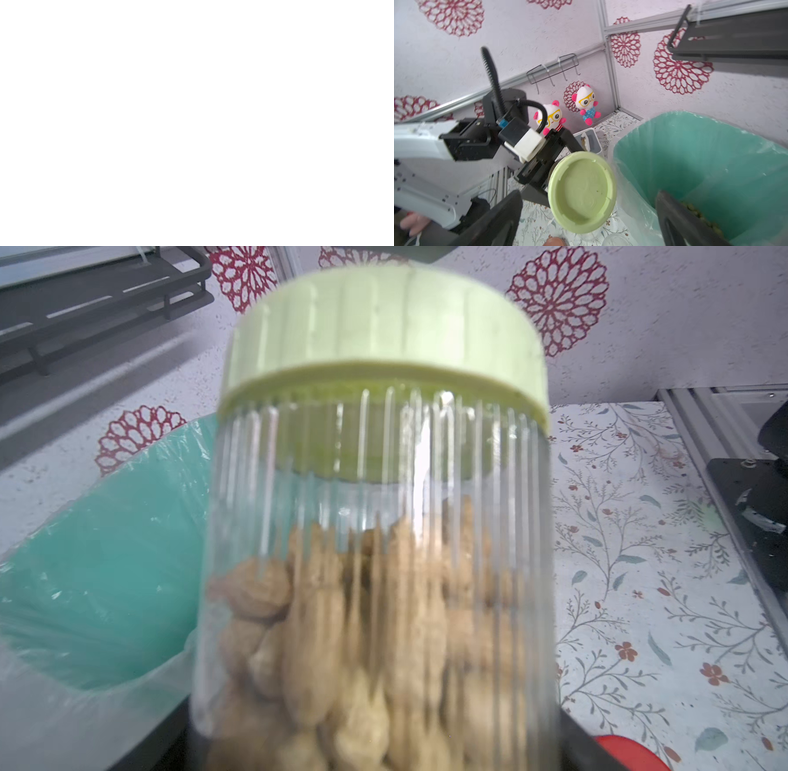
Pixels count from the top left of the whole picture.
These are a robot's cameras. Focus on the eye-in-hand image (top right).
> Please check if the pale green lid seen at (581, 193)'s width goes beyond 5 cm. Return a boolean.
True
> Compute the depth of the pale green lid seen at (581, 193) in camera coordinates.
About 15.0 cm.
